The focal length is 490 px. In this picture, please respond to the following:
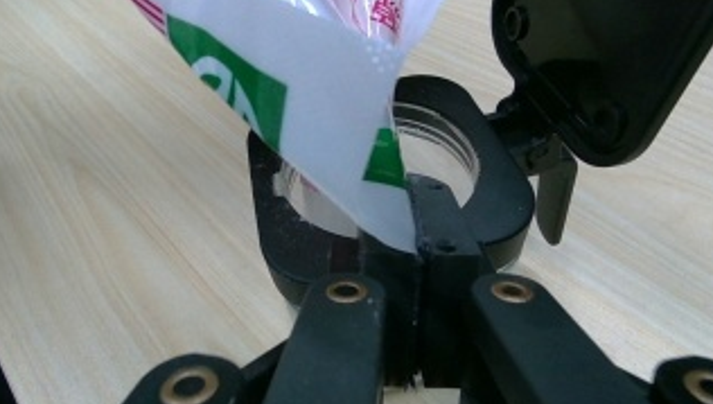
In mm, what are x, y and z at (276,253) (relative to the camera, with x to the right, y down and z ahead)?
(-17, 11, 103)

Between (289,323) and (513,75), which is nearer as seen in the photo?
(513,75)

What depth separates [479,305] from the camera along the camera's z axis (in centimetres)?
7.1

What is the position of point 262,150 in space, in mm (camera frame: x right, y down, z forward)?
(-27, -15, 143)

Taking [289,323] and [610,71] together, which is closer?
[610,71]

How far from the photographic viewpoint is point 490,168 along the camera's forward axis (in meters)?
0.137

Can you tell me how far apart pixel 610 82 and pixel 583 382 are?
0.080m

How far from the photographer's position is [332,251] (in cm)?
10.0

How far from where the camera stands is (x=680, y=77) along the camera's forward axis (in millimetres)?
93

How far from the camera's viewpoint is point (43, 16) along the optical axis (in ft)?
1.281

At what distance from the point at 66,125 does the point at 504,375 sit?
12.26 inches

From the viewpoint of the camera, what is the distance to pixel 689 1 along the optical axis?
3.45 inches

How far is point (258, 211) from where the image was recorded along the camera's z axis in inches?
4.79

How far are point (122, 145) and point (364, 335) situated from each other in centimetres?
25.8

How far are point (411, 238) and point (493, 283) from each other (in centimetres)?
1.6

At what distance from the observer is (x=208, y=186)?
9.97 inches

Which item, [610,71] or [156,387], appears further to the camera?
[610,71]

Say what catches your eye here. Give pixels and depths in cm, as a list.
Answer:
- black flip lid (612, 14): 10.7 cm
